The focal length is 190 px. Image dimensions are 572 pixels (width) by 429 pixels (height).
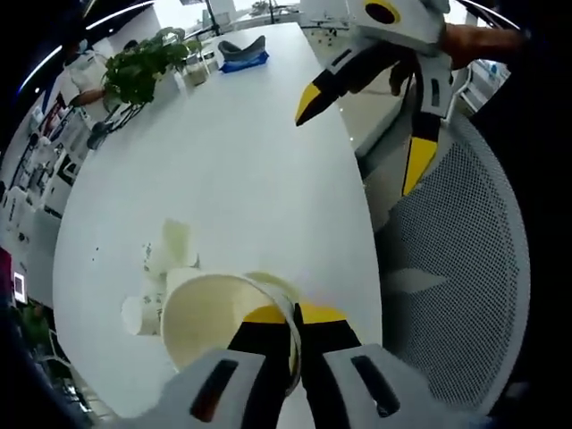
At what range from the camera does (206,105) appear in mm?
420

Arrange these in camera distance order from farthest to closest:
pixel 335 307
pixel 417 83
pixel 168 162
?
pixel 168 162 → pixel 335 307 → pixel 417 83

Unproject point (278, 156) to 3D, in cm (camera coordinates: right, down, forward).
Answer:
(-2.0, -9.9, 31.2)

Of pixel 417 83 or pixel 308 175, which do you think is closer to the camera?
pixel 417 83

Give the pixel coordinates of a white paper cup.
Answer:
[210, 317]

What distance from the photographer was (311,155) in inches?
12.06

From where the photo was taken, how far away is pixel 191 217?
0.923 ft

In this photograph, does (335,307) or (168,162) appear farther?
(168,162)

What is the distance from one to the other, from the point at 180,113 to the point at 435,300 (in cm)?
69.6

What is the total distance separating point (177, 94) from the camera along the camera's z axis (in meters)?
0.504

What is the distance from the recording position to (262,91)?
1.356ft

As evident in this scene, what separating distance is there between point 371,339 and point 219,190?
1.036 feet

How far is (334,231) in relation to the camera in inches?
9.88

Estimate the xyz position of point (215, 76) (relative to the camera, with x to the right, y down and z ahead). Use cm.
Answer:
(-27.0, -50.2, 51.2)

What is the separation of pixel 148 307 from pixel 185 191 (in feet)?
0.698

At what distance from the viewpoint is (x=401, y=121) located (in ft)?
0.704

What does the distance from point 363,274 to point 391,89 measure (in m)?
0.230

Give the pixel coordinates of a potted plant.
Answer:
[143,62]

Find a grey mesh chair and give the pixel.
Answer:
(456,268)

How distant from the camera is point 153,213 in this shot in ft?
0.967
